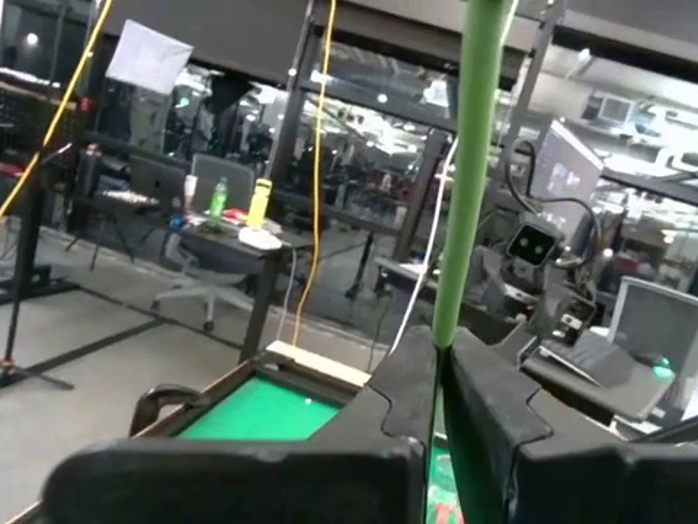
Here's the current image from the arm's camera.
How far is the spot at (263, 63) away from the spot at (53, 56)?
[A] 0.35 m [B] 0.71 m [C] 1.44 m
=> C
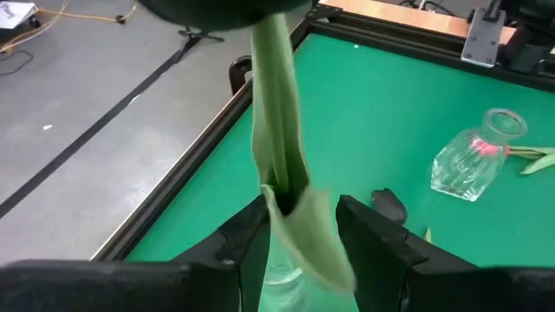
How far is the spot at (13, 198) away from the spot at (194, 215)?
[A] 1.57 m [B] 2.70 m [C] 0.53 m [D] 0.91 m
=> A
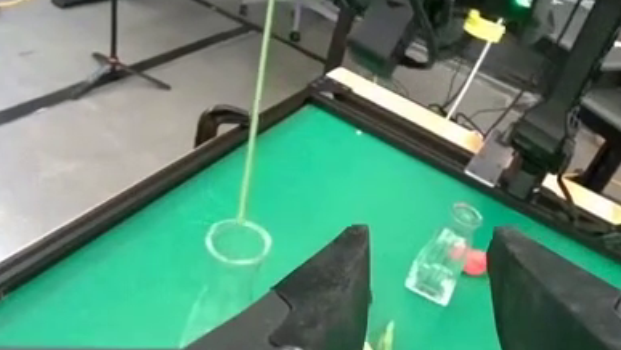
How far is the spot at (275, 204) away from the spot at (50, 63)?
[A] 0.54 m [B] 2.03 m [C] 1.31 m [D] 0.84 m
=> B
